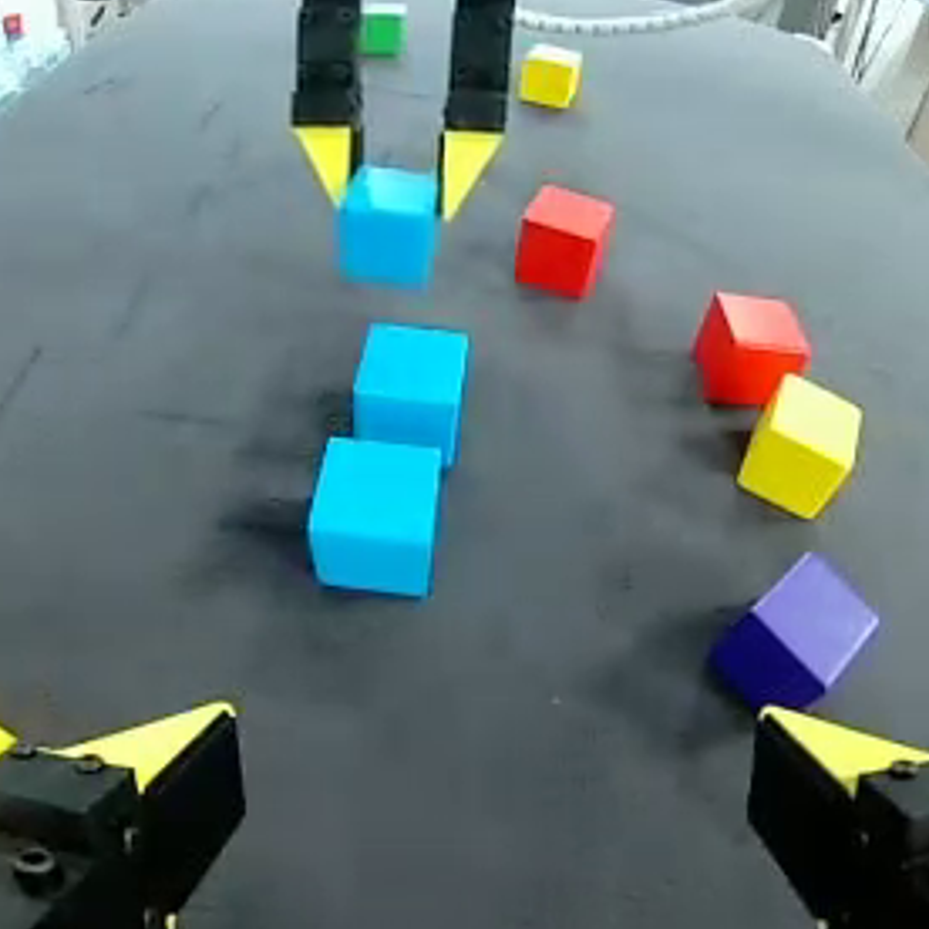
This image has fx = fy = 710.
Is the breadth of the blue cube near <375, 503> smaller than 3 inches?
yes
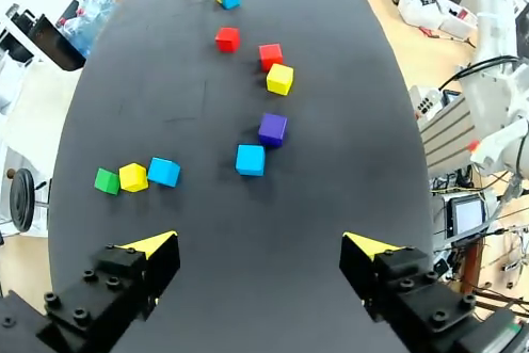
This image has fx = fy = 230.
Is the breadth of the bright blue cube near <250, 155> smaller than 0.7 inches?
no
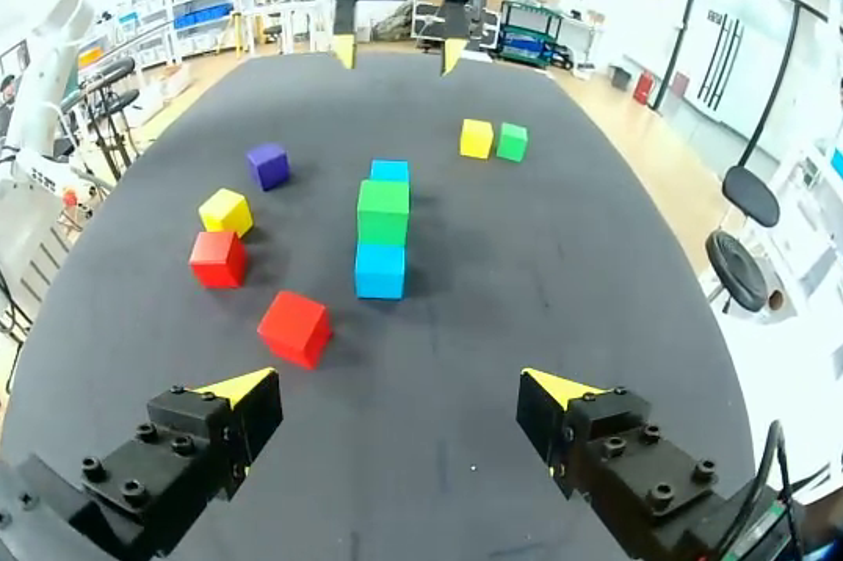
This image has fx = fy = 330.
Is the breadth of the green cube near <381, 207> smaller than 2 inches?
yes
